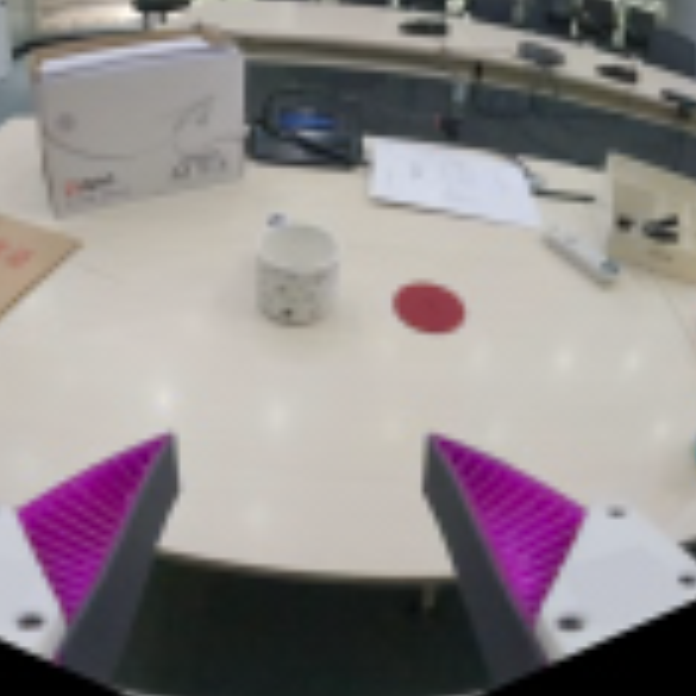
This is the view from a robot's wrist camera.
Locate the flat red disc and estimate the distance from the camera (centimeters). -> column 431, row 312, 63.0 centimetres
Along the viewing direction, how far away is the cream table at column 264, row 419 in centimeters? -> 49.4
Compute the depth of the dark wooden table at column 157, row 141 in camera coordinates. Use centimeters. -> Not visible
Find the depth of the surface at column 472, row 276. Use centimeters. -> 69.1
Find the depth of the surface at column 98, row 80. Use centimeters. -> 56.3
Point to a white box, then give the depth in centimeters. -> column 139, row 121, 64.0 centimetres
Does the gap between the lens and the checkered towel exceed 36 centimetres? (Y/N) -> Checkered towel not found
